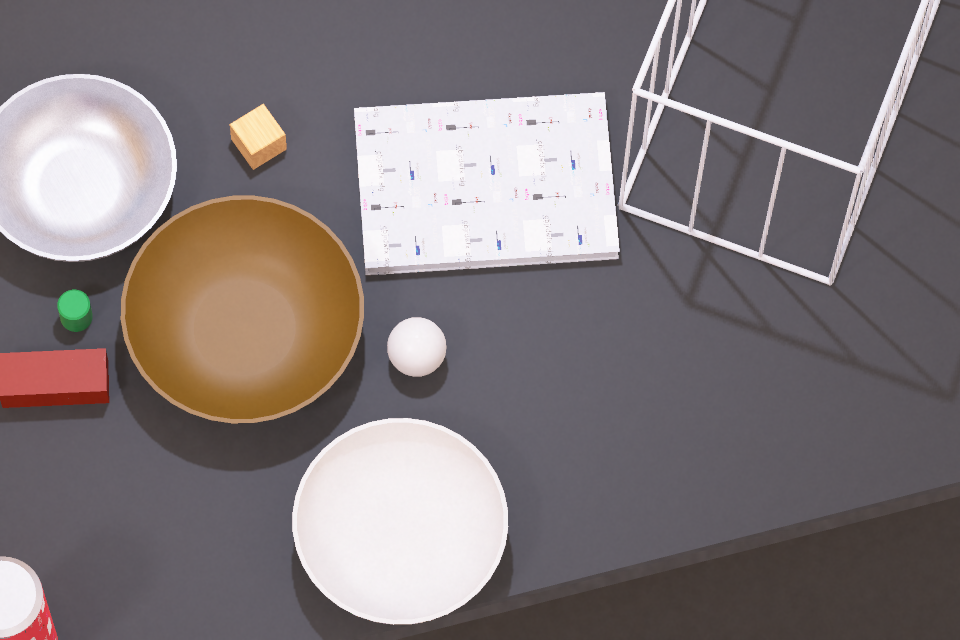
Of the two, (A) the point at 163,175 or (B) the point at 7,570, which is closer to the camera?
(B) the point at 7,570

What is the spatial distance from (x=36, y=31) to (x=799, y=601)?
0.935 m

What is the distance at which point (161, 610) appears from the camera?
2.656 metres

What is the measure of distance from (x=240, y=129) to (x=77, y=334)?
7.05 inches

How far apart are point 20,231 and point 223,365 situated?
0.548ft

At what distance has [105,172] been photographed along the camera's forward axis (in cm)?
276.0

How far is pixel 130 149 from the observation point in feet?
9.062

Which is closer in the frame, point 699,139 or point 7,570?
point 7,570

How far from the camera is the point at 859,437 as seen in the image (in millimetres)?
2705

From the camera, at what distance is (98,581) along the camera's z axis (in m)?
2.662

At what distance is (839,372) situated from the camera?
272.1 cm

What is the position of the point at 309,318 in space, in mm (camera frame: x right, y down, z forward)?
(-116, -1, 2724)

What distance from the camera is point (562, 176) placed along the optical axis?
2.753 m

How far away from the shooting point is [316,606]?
265.9 cm

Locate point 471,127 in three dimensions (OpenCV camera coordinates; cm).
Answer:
(-0.6, -13.2, 276.4)

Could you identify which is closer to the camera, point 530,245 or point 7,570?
point 7,570

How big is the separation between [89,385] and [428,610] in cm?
27.4
